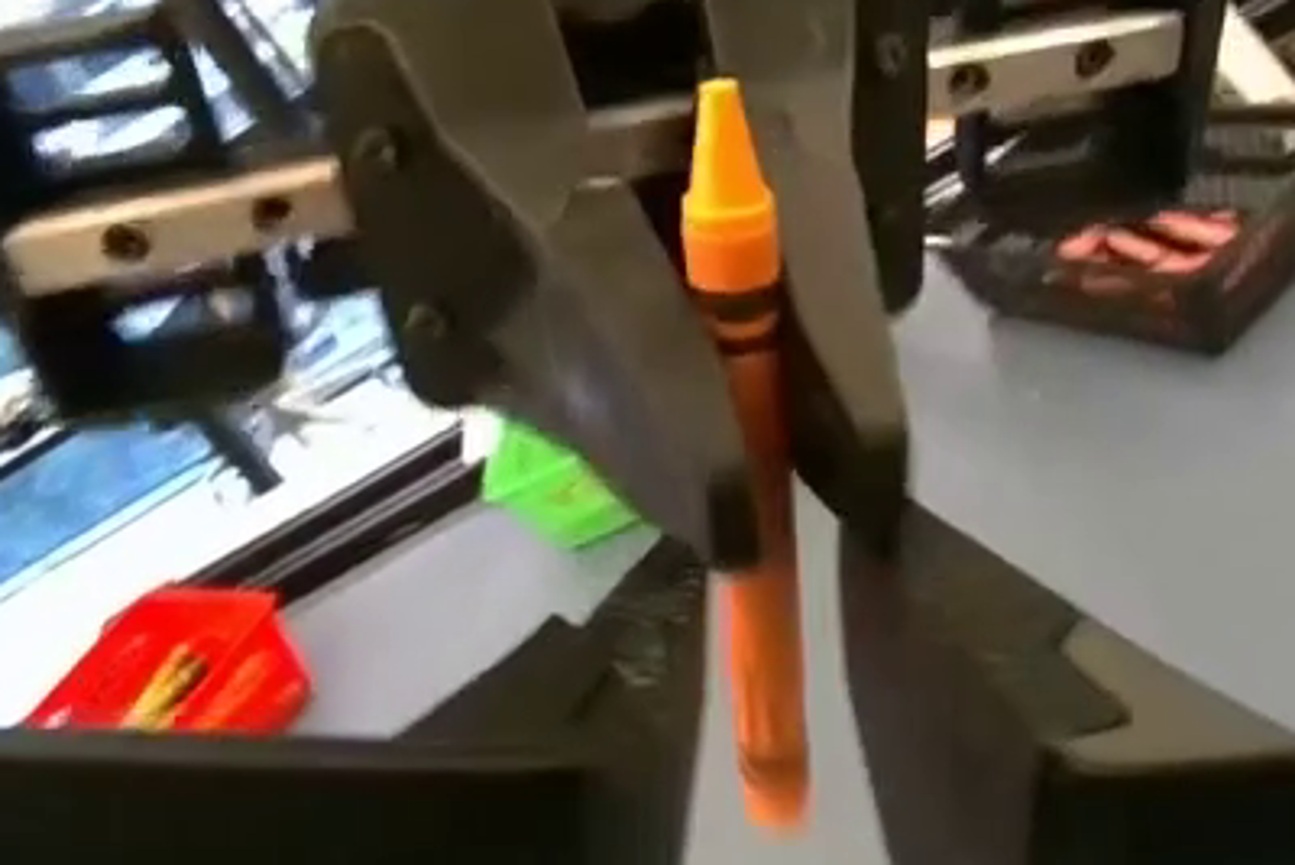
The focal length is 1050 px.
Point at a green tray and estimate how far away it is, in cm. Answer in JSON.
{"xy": [545, 484], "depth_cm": 49.6}
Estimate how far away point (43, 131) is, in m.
0.141
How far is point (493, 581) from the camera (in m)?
0.539
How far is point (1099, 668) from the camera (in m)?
0.065
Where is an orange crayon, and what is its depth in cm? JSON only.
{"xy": [730, 208], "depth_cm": 9.1}
